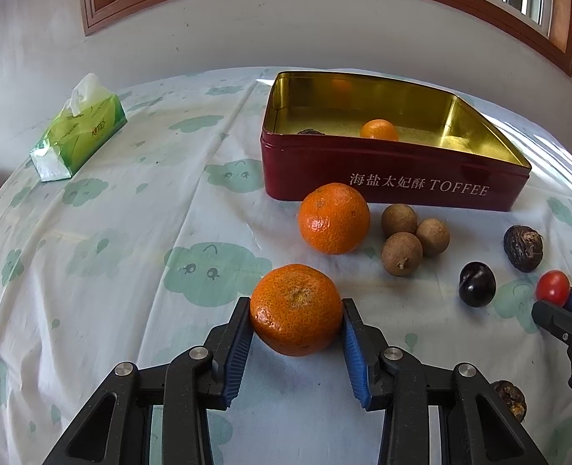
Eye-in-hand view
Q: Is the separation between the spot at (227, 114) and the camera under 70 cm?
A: Yes.
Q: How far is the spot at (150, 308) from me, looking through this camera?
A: Approx. 12.8 cm.
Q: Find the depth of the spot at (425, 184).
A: Approx. 16.1 cm.
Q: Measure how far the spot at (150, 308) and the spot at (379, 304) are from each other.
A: Approx. 12.8 cm.
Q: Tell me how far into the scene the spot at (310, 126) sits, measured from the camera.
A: Approx. 26.0 cm.
